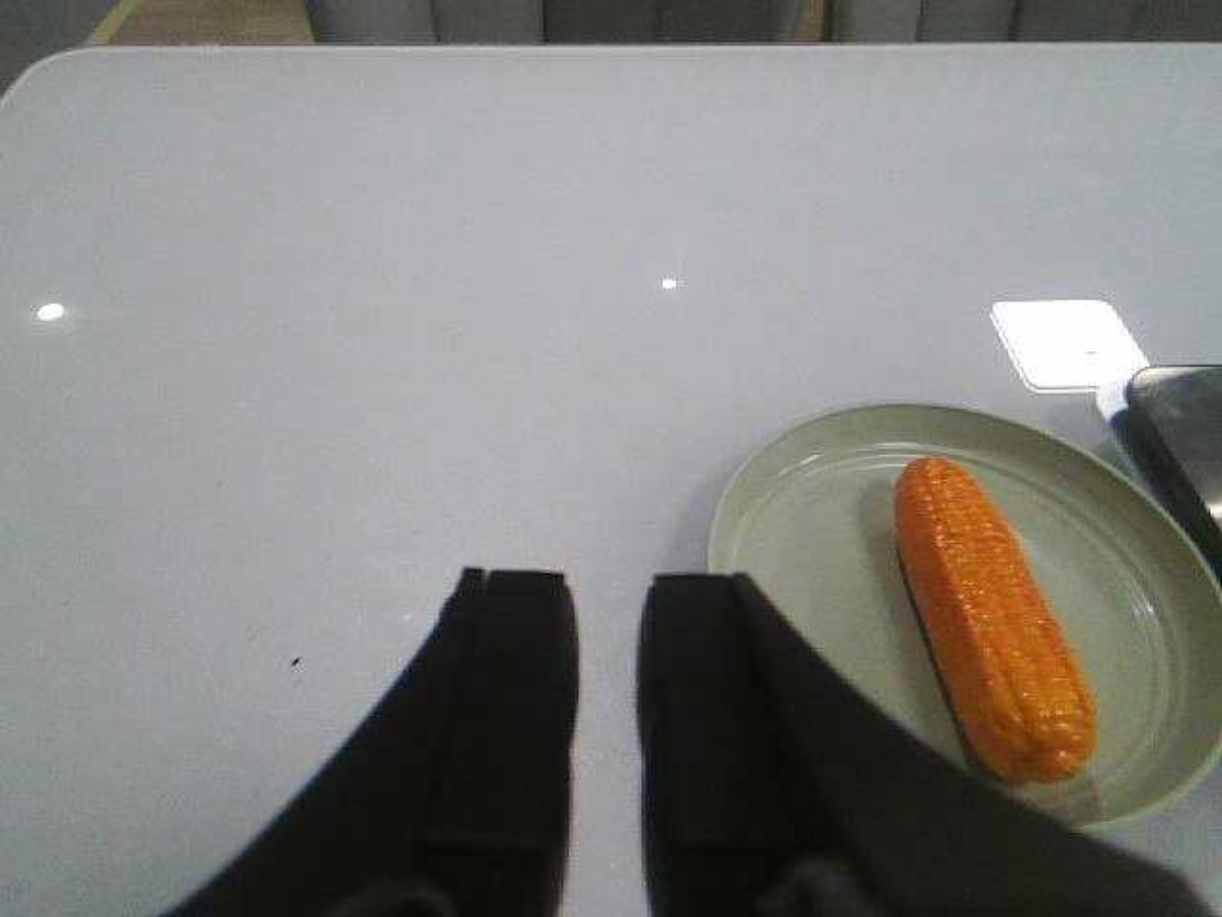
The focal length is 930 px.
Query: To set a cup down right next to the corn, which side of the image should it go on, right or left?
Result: Right
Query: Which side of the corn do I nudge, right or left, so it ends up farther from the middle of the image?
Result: Left
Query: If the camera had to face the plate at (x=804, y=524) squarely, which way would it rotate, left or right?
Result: Right
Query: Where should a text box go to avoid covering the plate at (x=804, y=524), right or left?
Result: Left
